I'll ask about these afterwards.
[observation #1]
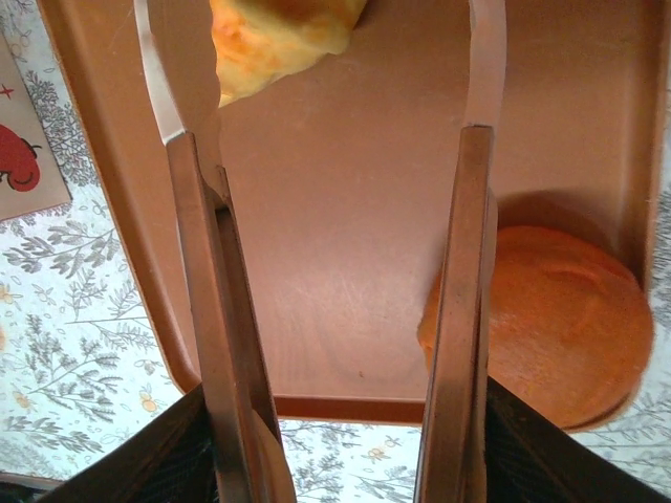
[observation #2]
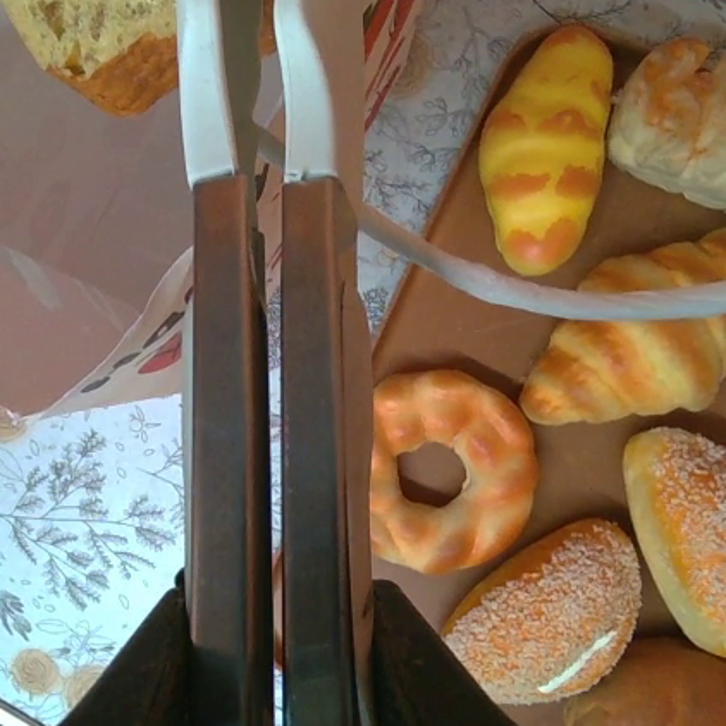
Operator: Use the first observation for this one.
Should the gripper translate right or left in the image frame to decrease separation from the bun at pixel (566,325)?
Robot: Right.
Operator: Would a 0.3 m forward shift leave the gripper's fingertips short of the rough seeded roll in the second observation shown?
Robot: No.
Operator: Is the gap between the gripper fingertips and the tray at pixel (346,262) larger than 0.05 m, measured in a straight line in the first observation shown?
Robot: Yes.
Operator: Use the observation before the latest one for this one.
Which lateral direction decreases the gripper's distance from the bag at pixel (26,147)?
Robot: Left.
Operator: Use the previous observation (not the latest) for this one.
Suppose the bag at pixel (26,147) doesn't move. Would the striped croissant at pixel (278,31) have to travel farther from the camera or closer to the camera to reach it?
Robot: Farther.
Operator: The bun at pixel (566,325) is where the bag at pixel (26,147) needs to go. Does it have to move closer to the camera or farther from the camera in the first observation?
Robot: Closer.
